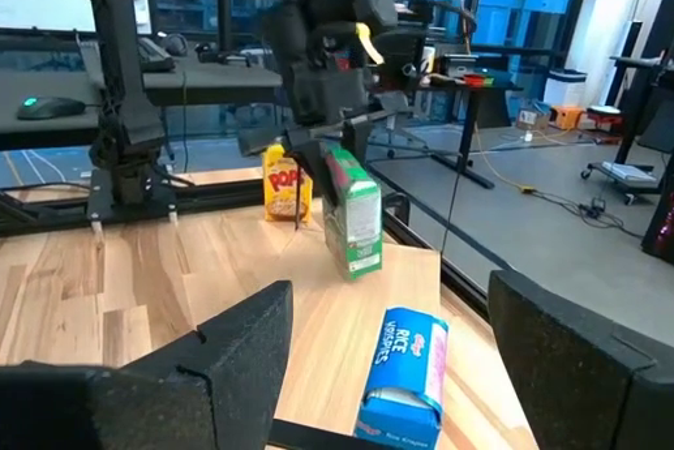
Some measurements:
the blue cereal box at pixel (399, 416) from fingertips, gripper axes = Right 9 mm / down 89 mm / forward 44 mm.
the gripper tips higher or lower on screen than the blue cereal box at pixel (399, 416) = Higher.
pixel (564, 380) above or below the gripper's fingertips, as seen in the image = Below.
